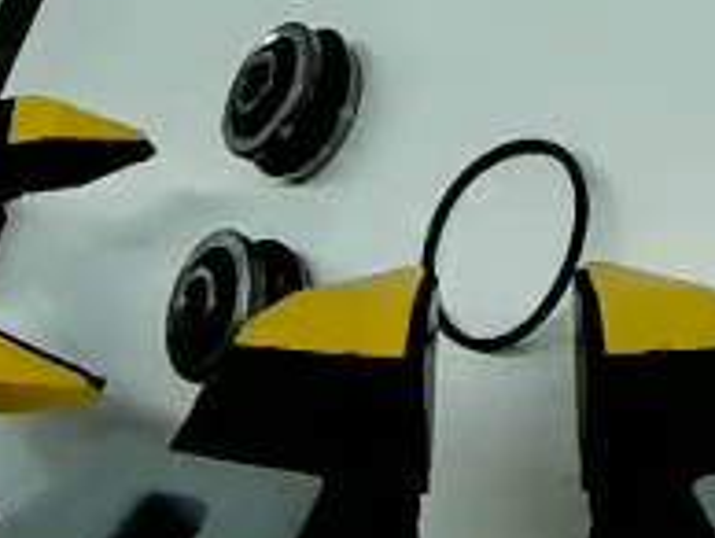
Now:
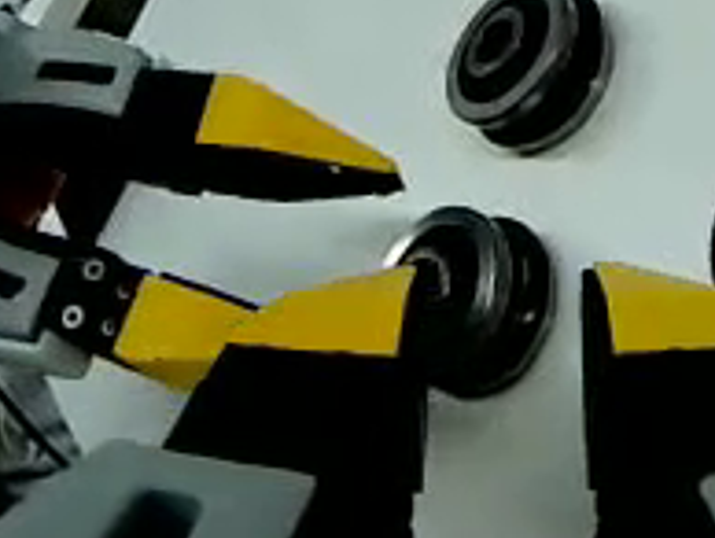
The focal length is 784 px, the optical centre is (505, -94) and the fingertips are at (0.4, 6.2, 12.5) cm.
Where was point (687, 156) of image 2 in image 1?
[417, 180]
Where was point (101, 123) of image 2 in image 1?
out of view
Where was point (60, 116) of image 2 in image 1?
out of view
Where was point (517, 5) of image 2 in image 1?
[273, 49]
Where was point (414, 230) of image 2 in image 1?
[195, 251]
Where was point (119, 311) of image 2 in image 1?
out of view
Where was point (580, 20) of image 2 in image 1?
[324, 58]
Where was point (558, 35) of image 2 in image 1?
[303, 73]
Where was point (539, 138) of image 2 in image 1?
[301, 166]
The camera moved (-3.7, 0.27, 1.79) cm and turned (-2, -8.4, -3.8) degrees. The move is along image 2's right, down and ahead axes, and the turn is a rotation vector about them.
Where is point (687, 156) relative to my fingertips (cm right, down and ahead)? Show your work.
Same point in image 1: (417, 180)
Lens distortion: too large to triangulate
Estimated depth ≈ 15.3 cm
Right of the camera ≈ 3.8 cm
Down from the camera ≈ 5.2 cm
From the fingertips = (right, down, depth) − fingertips = (3.8, 5.2, 15.3) − (0.4, 6.2, 12.5) = (3.4, -1.0, 2.8) cm
Between the fingers? no
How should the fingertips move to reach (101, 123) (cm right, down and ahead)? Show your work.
Same point in image 1: out of view, so can't triangulate
Estimated depth ≈ 16.6 cm
Right of the camera ≈ -9.7 cm
Down from the camera ≈ 5.2 cm
From the fingertips = (right, down, depth) − fingertips = (-9.7, 5.2, 16.6) − (0.4, 6.2, 12.5) = (-10.1, -1.0, 4.1) cm
Between the fingers? no
